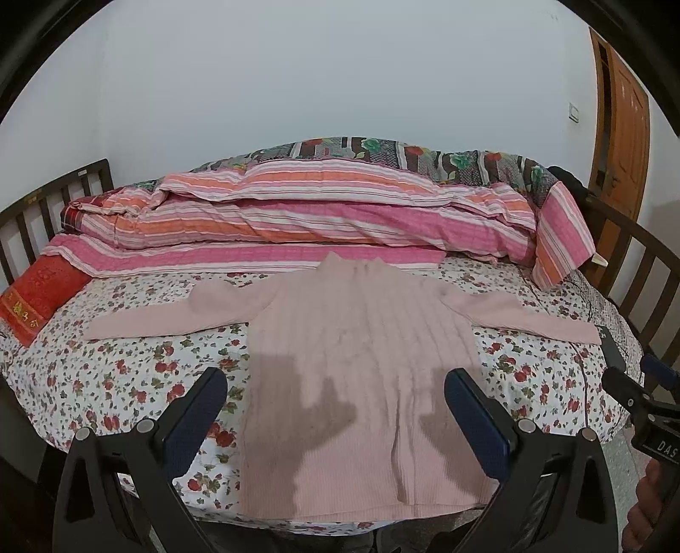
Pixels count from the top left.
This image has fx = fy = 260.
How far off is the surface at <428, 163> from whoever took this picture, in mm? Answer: 688 mm
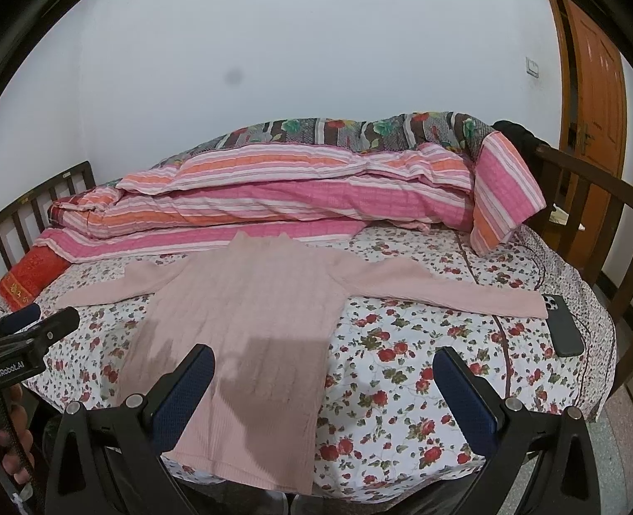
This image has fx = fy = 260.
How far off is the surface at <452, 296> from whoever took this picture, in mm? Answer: 397 mm
